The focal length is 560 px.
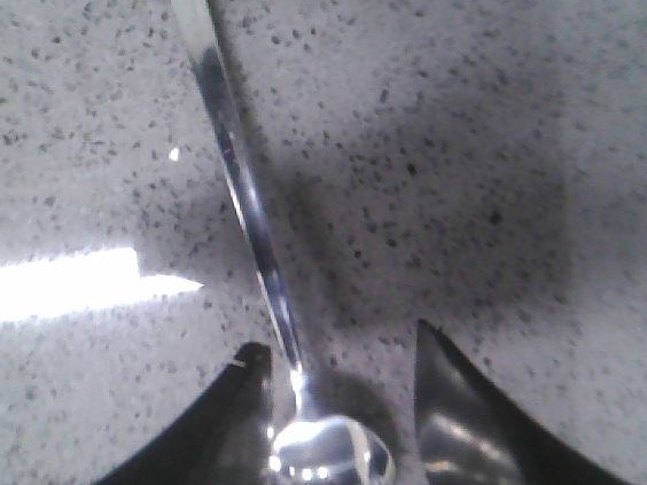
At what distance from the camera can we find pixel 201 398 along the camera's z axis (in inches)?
3.60

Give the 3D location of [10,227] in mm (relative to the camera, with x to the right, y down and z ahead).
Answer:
(-81, -4, 149)

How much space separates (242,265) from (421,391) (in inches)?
2.60

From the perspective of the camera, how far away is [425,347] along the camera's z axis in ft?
0.36

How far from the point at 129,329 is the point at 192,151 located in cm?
5.2

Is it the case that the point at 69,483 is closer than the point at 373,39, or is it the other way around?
the point at 373,39

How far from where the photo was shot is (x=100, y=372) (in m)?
0.16

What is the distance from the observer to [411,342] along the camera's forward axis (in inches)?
6.37

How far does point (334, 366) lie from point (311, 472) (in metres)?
0.03

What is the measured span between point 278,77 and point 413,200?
0.158ft

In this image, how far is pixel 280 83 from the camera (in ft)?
0.47

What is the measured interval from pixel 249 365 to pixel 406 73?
8.6cm

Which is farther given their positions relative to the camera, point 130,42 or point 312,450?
point 312,450

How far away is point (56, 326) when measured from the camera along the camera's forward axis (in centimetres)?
15.6

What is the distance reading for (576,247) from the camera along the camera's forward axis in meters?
0.16

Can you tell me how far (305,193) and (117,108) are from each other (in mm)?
52

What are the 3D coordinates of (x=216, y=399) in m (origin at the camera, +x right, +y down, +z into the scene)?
(-0.017, 0.025, 0.090)

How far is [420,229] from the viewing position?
0.15 meters

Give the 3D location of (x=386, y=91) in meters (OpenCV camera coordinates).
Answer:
(0.016, -0.039, 0.146)

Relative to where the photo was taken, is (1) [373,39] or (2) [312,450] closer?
(1) [373,39]

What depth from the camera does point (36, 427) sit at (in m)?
0.16
